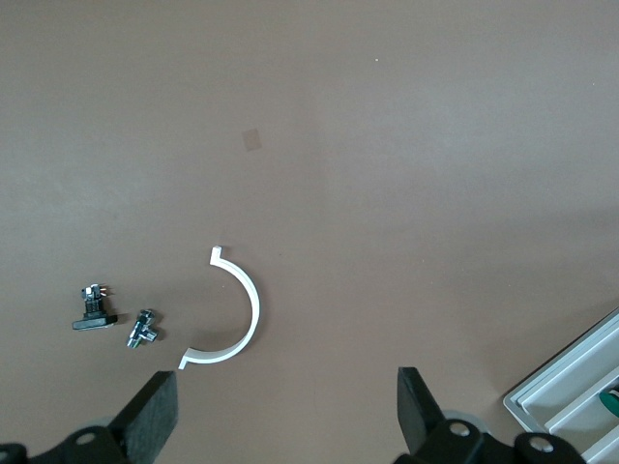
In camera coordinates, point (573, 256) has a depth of 57.0 cm.
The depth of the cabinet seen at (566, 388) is 55.8 cm.
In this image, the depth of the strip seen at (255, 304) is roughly 56.1 cm.
